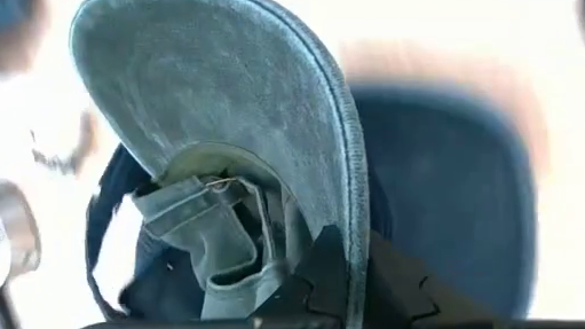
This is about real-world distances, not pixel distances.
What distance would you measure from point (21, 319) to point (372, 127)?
61.2 cm

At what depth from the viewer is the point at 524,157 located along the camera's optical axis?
0.577ft

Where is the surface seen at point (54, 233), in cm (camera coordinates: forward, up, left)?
(46.2, -8.4, 29.0)

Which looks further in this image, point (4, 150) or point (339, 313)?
point (4, 150)

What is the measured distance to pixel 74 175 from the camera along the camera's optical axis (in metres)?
0.408

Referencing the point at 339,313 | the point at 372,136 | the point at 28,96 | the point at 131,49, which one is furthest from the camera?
the point at 28,96

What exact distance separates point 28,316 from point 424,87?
64.4 centimetres

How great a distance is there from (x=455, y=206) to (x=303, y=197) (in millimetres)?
99

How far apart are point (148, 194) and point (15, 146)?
368 mm

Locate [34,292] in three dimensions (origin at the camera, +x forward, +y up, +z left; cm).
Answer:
(52.6, -17.9, 35.8)

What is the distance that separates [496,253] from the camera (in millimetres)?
194

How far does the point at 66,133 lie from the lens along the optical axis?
15.60 inches

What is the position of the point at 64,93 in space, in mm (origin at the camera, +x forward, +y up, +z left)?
(383, 71, 228)

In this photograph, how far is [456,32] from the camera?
0.179m

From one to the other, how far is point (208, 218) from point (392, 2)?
147 mm

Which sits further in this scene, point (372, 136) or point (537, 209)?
point (372, 136)

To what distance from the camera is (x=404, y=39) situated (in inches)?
7.66

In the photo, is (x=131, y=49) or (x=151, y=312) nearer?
(x=131, y=49)

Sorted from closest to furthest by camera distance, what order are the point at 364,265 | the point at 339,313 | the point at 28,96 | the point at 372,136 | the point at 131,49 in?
the point at 339,313 < the point at 364,265 < the point at 131,49 < the point at 372,136 < the point at 28,96

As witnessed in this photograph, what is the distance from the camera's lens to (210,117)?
0.172 meters

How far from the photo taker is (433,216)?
207 millimetres

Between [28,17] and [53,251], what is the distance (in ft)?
0.896

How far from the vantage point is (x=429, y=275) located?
0.072 meters
